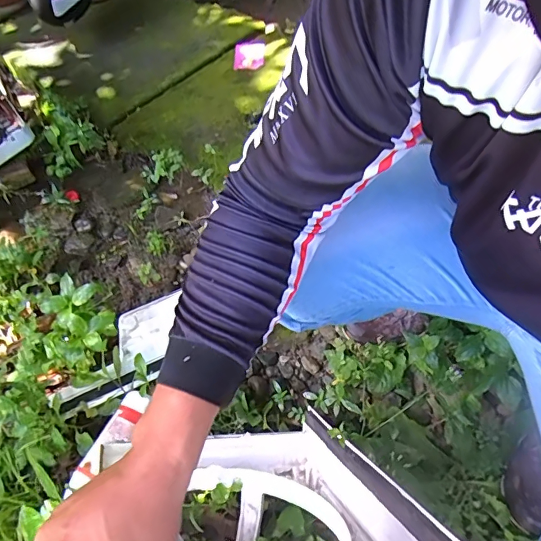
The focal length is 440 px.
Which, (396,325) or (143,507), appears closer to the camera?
(143,507)

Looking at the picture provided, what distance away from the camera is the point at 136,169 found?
44.00 inches

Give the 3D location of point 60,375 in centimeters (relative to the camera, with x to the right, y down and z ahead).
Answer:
(-39.5, 19.7, 82.2)

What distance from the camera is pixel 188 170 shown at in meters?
1.089

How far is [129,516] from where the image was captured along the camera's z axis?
11.47 inches

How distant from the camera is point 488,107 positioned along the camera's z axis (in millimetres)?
223

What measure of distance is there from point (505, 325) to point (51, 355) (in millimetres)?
661

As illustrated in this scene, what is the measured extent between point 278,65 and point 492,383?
1009 millimetres

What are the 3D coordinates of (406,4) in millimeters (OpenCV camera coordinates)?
(66, -129, 212)

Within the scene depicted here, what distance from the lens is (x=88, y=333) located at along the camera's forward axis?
2.374ft

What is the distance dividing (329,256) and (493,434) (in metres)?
0.432

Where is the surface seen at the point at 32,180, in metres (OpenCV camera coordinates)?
(-0.604, -0.227, 1.111)

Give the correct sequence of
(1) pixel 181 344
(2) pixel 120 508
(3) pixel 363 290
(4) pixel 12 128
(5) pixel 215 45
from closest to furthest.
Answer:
(2) pixel 120 508, (1) pixel 181 344, (3) pixel 363 290, (4) pixel 12 128, (5) pixel 215 45

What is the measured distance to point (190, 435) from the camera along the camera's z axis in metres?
0.323

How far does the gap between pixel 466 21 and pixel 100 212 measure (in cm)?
100.2

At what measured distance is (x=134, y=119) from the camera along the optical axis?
1.178 meters

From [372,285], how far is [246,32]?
1.193 meters

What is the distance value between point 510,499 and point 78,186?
1.092m

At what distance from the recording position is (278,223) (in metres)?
0.375

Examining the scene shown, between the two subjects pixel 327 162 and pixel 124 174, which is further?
pixel 124 174

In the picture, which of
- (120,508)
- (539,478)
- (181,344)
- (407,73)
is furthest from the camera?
(539,478)

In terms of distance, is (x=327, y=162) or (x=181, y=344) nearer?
(x=327, y=162)

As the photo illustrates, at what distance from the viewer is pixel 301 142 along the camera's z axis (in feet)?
1.026
